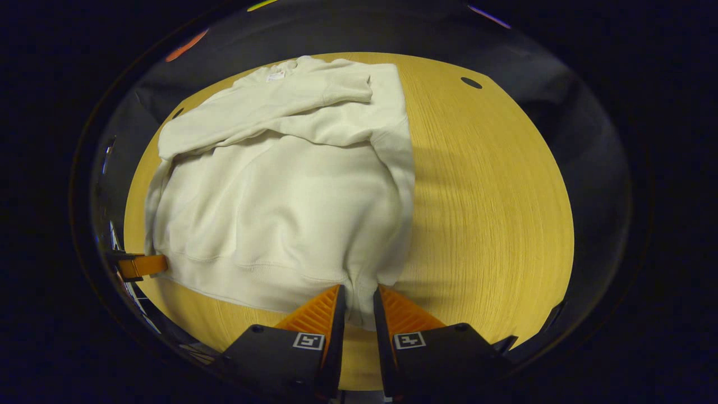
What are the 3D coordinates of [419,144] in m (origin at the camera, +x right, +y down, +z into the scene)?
(0.070, -0.082, 0.190)

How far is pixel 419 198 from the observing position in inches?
6.58

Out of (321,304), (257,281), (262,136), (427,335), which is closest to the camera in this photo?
(427,335)

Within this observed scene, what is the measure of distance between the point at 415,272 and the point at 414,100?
263 mm

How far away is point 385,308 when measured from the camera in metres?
0.10

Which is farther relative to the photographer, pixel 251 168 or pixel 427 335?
pixel 251 168

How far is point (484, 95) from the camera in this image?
9.60 inches

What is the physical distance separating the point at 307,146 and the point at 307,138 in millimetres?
11

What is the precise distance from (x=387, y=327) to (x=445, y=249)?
0.332 feet

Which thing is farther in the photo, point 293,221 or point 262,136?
point 262,136

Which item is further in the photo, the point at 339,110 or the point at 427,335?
the point at 339,110

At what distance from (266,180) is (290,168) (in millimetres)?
28

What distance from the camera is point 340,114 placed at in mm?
184

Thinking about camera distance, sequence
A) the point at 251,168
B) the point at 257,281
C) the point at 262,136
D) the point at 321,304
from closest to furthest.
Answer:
the point at 321,304, the point at 257,281, the point at 251,168, the point at 262,136

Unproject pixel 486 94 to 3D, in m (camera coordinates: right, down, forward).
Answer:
(0.282, -0.284, 0.247)

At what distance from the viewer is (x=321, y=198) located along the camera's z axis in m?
0.16

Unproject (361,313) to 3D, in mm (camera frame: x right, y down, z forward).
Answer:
(1, 100, 125)

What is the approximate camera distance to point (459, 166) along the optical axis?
0.588 feet

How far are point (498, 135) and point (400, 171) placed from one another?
0.21 meters

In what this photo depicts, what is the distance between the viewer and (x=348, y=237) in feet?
0.48

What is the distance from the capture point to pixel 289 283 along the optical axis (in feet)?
0.42

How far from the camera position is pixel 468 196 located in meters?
0.17

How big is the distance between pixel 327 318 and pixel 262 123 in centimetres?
22.1
